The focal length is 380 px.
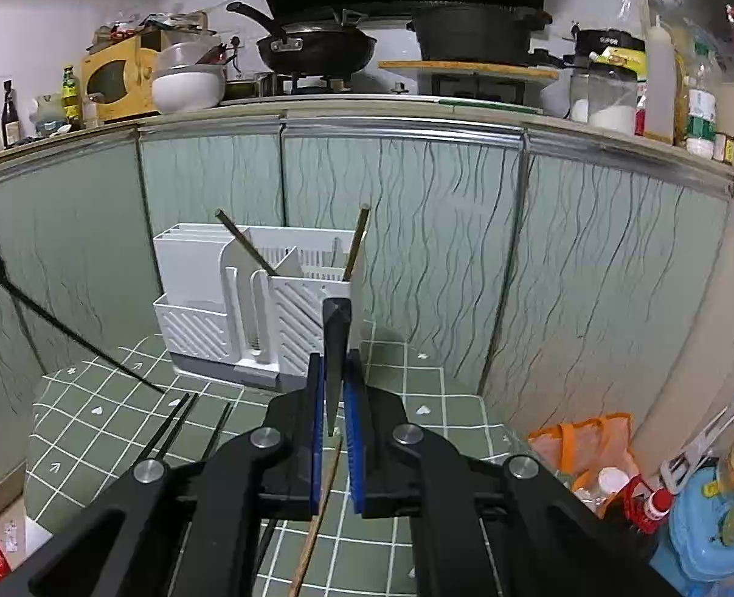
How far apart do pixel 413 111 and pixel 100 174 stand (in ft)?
2.422

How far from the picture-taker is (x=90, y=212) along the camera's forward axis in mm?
704

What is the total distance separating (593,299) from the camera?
1.939 feet

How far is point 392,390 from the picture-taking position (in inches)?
17.89

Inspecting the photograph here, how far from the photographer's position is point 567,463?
546 mm

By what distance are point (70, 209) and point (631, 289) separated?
118.2 centimetres

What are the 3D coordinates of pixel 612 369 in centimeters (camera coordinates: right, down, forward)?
(50.5, 15.1, 63.7)

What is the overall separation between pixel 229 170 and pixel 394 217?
0.375m

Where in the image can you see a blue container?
(710, 525)

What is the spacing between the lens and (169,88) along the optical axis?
673mm

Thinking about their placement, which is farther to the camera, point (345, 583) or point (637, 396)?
point (637, 396)

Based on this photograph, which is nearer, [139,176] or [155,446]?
[155,446]

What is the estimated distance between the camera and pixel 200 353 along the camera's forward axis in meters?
0.415

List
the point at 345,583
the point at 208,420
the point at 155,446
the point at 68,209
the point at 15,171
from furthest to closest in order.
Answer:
the point at 68,209 → the point at 15,171 → the point at 208,420 → the point at 155,446 → the point at 345,583

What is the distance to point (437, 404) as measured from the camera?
436 mm

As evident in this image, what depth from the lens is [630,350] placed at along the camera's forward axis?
1.988 ft

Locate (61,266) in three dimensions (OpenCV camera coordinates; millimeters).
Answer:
(-703, -62, 650)

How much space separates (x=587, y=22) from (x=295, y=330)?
1204 mm
